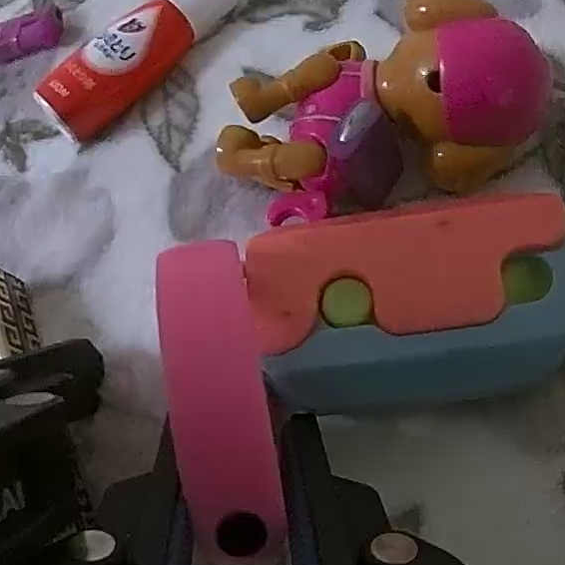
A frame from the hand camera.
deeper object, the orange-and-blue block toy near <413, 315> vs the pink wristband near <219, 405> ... orange-and-blue block toy
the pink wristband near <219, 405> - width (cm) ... 1.6
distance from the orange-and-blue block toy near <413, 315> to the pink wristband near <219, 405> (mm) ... 45
